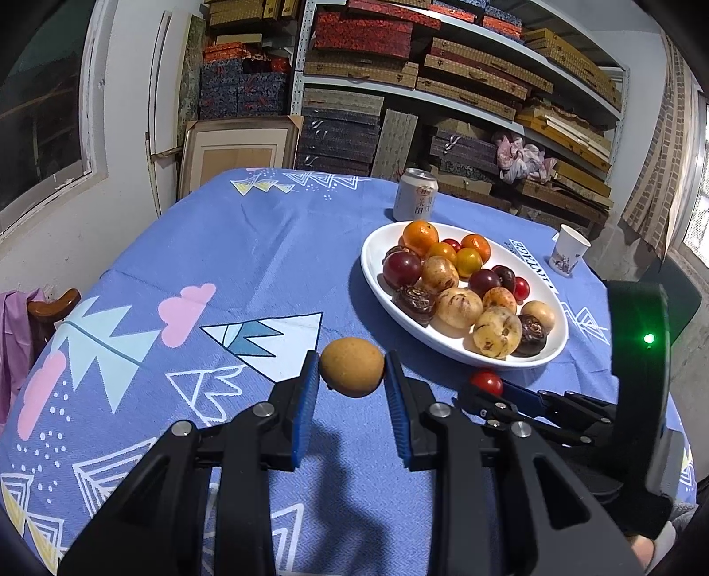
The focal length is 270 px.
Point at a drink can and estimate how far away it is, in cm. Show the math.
Pixel: (417, 195)
Edges: (396, 192), (435, 201)
Apparent span = √((435 - 396)² + (201 - 192)²) = 40 px
True span ≈ 6.4 cm
Distance = focal length × true span / apparent span = 270 × 6.4 / 40 = 43.2 cm
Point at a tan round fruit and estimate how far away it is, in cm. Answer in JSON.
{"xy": [352, 373], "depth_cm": 11.2}
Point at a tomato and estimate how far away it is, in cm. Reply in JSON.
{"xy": [486, 382], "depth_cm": 18.5}
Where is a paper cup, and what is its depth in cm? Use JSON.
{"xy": [570, 251], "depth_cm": 38.6}
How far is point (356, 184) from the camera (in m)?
0.55
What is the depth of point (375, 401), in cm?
19.1
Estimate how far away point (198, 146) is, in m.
1.13
